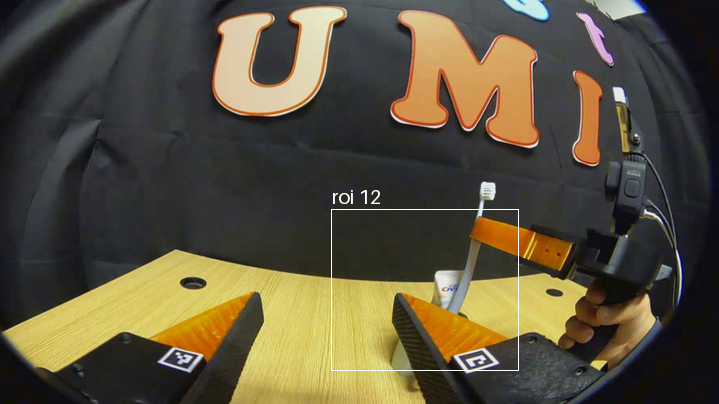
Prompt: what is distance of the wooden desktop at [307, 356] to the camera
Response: Looks like 32.8 centimeters.

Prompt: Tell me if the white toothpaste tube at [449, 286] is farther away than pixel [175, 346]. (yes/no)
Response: yes

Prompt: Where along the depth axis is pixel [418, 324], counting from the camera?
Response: That's 11.3 centimeters.

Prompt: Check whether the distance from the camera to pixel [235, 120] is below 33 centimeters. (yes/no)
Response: no

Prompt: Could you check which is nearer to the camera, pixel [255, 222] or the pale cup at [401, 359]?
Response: That's the pale cup at [401, 359].

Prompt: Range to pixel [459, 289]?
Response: 29.6 centimeters from the camera.

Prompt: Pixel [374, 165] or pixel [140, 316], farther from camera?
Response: Pixel [374, 165] sits farther back.

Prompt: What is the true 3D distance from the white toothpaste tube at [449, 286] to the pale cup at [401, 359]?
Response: Estimated: 14.4 centimeters.

